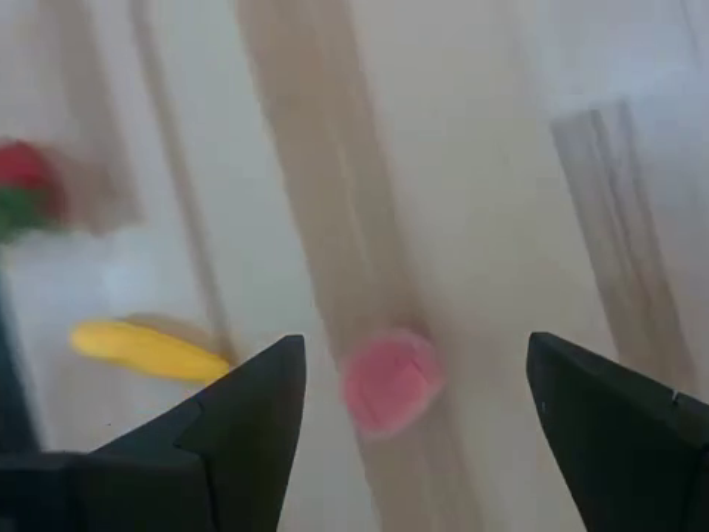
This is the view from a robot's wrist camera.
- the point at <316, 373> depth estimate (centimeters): 17
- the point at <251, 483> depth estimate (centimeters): 7
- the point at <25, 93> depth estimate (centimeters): 20
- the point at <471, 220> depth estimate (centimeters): 15
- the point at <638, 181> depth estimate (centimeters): 14
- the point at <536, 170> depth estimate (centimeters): 15
